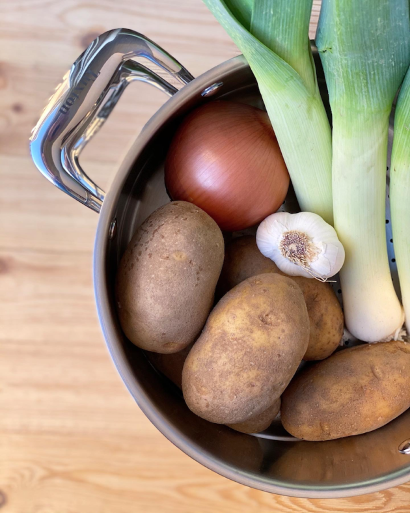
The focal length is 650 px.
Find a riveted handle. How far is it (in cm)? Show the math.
Location: (94, 105)
Opposite edges: (45, 177), (142, 35)
Size in pixels = √((142 − 45)² + (177 − 35)²) = 172 px
True size ≈ 10.6 cm
Distance = focal length × true size ÷ size in pixels = 650 × 10.6 ÷ 172 = 40.1 cm
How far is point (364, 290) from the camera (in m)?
0.45
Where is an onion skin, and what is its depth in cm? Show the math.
Location: (228, 165)
Opposite edges: (191, 112), (264, 218)
Size in pixels = √((264 − 191)² + (218 − 112)²) = 129 px
True size ≈ 8.5 cm
Distance = focal length × true size ÷ size in pixels = 650 × 8.5 ÷ 129 = 42.8 cm
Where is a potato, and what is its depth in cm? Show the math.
Location: (169, 278)
Opposite edges: (148, 349), (190, 204)
Size in pixels = √((190 − 148)² + (349 − 204)²) = 151 px
True size ≈ 9.3 cm
Distance = focal length × true size ÷ size in pixels = 650 × 9.3 ÷ 151 = 40.0 cm
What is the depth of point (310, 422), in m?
0.43
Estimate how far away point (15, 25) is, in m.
0.50
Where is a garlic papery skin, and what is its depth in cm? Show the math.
Location: (300, 245)
Opposite edges: (258, 226), (342, 262)
Size in pixels = √((342 − 258)² + (262 − 226)²) = 91 px
True size ≈ 6.0 cm
Distance = focal length × true size ÷ size in pixels = 650 × 6.0 ÷ 91 = 42.9 cm
